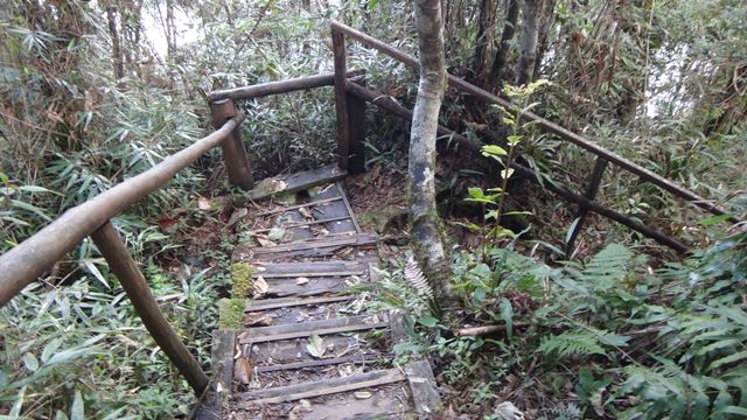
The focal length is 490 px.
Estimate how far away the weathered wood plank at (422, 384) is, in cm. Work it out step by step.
Edge pixels: (415, 360), (431, 413)
Real span ≈ 25.2 cm
Span in pixels = √((431 - 415)² + (413 - 360)²) = 55 px
Depth = focal length × real span / span in pixels = 490 × 25.2 / 55 = 224.5 cm
